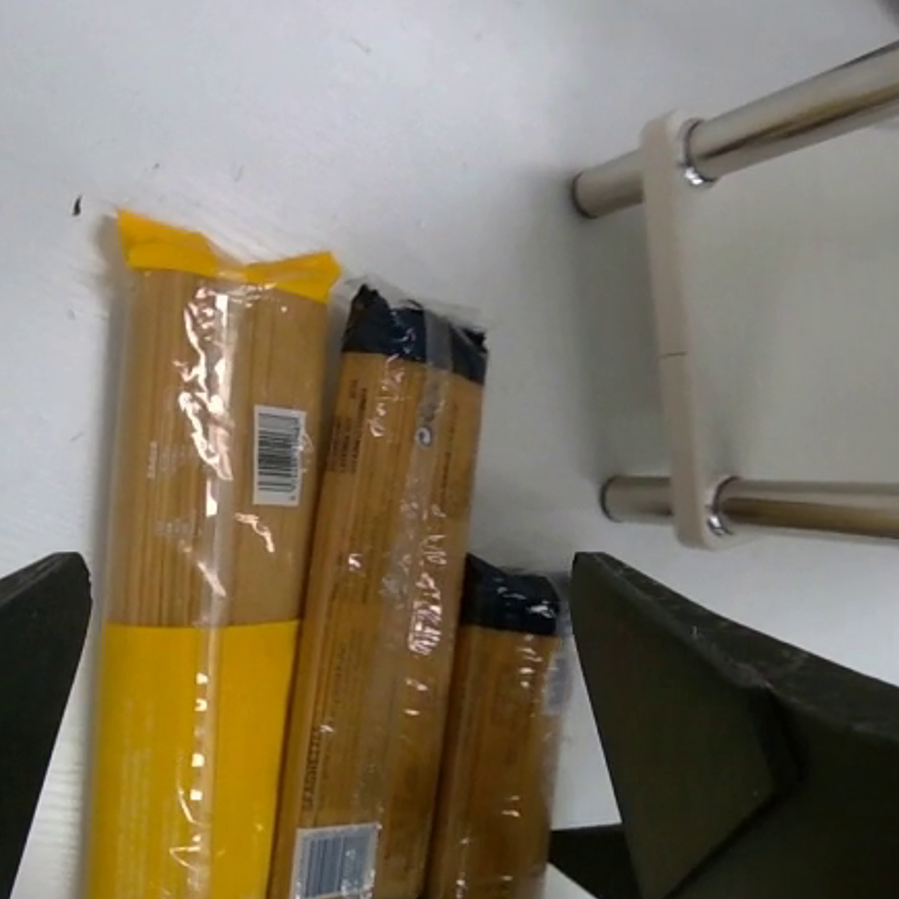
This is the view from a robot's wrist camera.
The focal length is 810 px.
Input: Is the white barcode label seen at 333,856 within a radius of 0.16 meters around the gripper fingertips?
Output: nope
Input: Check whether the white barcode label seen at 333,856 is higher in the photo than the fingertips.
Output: nope
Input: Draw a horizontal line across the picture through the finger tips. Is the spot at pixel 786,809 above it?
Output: nope
